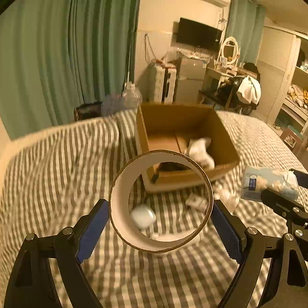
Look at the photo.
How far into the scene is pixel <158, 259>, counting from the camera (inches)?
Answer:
roughly 8.3 inches
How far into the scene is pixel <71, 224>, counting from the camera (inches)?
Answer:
roughly 8.9 inches
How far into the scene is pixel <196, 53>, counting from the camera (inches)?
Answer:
roughly 61.8 inches
